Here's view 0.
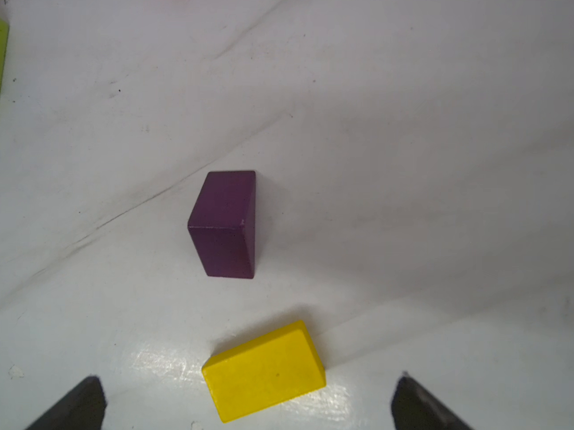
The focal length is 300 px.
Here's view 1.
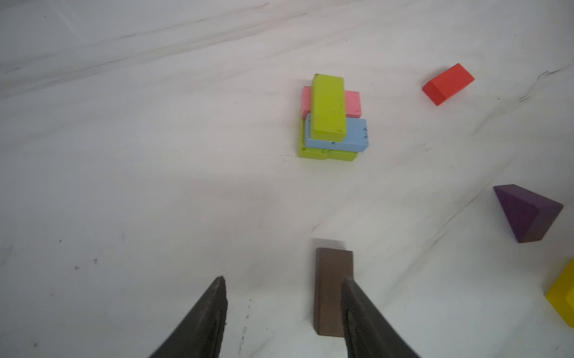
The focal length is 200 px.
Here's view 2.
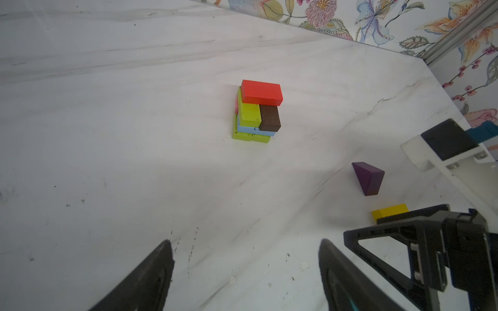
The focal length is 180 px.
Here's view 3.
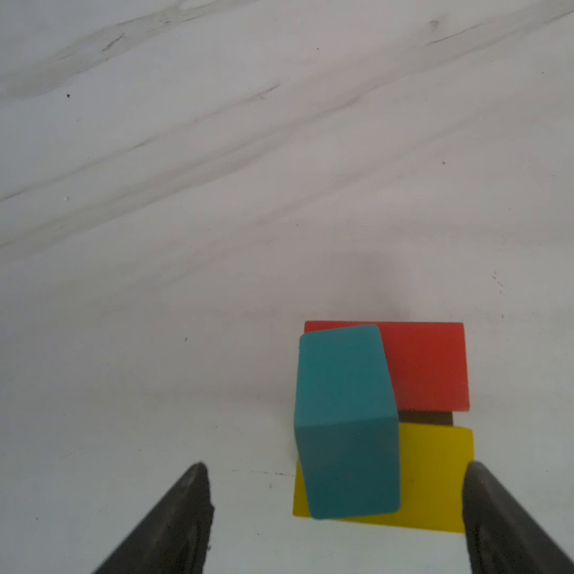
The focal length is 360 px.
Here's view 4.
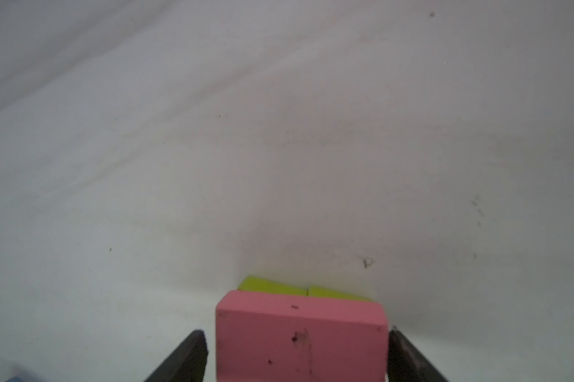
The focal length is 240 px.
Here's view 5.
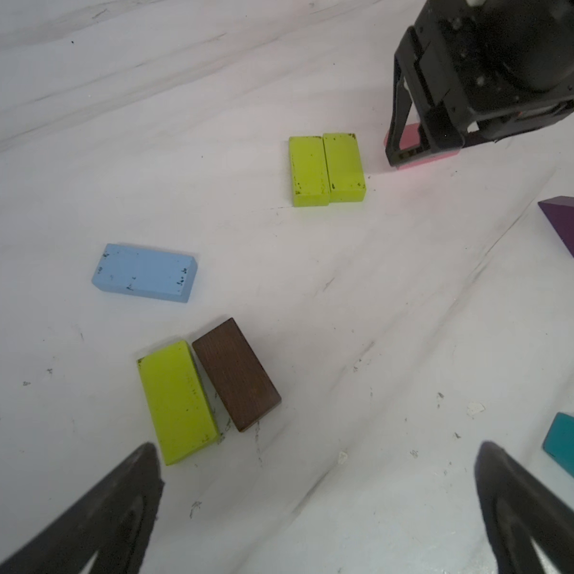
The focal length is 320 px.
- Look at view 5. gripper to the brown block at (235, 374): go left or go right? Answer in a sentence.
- The lateral correction needed for the brown block at (235, 374) is to the left.
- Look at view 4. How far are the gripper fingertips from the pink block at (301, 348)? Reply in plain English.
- Straight-line range from the fingertips to the pink block at (301, 348): 1 cm.
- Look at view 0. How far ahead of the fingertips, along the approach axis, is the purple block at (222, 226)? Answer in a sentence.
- The gripper's remaining advance to be level with the purple block at (222, 226) is 7 cm.
